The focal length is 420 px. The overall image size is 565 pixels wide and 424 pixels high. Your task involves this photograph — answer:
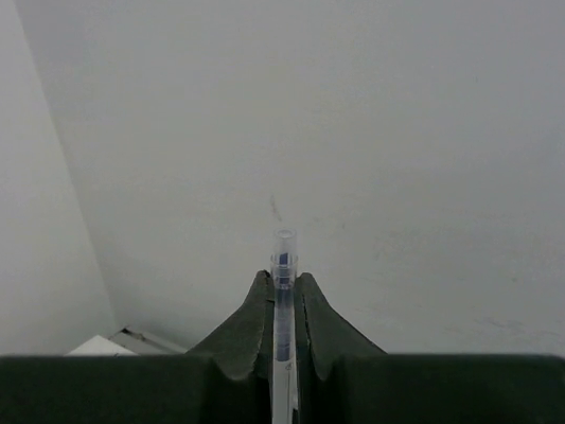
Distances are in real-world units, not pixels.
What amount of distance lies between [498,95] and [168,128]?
0.345 meters

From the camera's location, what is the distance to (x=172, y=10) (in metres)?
0.421

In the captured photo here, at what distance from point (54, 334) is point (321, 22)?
60.8cm

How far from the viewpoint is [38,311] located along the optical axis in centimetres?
63.1

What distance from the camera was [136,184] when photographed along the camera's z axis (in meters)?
0.558

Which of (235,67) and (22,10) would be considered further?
(22,10)

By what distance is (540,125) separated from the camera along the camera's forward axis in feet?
0.877

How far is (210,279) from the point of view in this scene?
0.529m

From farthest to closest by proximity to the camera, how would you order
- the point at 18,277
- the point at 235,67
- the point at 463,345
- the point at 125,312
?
the point at 125,312
the point at 18,277
the point at 235,67
the point at 463,345

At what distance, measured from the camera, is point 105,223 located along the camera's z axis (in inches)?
25.13

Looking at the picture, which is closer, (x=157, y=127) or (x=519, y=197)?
(x=519, y=197)

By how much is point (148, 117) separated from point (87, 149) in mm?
159

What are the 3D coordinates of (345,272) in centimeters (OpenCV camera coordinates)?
(6.0, 5.9, 40.1)

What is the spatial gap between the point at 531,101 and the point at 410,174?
0.319 feet

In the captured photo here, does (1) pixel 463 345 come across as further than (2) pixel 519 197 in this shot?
Yes

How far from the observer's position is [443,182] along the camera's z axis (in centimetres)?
31.7

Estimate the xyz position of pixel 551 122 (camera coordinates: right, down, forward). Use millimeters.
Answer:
(174, -58, 263)

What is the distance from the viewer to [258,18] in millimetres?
367

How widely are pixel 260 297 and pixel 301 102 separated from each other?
0.913 ft

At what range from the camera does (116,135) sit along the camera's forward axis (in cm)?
54.5

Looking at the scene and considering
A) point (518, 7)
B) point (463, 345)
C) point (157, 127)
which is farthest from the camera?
point (157, 127)

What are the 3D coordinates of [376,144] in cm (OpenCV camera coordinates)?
(7.7, -5.5, 33.9)

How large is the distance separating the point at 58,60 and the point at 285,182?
1.246ft
